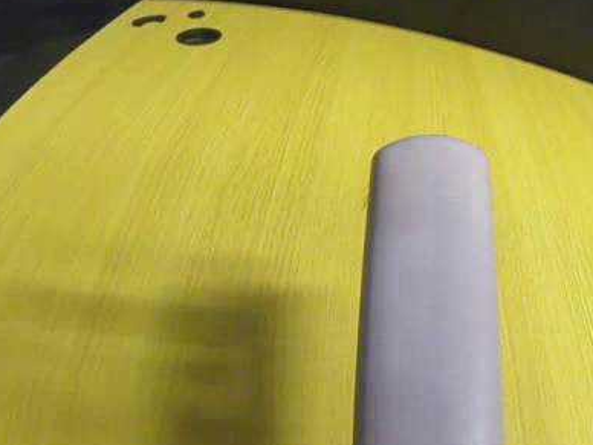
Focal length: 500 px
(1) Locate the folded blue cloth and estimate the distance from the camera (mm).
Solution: no folded blue cloth in this image
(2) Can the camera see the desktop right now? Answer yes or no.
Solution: yes
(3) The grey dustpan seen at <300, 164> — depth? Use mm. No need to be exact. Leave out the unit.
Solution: not visible
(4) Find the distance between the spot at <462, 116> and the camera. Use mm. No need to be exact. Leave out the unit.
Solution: 489
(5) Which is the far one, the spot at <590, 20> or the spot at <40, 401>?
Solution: spot at <590, 20>
